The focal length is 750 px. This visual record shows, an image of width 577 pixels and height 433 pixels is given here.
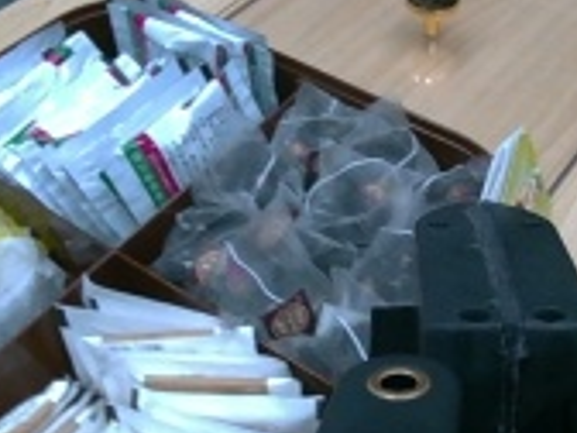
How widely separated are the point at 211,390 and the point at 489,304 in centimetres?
19.0

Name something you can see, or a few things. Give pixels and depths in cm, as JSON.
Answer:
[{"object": "tea bags", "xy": [331, 221], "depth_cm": 29.5}]

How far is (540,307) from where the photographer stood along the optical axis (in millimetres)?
89

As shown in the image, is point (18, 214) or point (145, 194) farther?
point (18, 214)

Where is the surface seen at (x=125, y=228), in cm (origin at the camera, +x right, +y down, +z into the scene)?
(-7.0, 0.6, 34.8)

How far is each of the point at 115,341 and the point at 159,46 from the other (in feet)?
0.520

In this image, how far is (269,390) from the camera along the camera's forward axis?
0.868 feet

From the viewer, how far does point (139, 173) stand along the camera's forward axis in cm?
33.1

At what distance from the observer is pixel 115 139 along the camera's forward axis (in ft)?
1.135

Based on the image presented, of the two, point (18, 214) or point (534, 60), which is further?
point (534, 60)

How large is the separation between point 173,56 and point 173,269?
11.2 cm

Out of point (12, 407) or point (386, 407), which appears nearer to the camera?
point (386, 407)

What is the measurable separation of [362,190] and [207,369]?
0.314 ft

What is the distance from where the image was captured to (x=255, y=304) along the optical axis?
0.276 m

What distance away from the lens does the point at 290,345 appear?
0.269m

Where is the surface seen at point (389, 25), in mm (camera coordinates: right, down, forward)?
(66, -121, 486)

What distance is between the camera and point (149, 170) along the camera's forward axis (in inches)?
13.10

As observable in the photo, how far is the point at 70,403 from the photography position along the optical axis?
280 mm
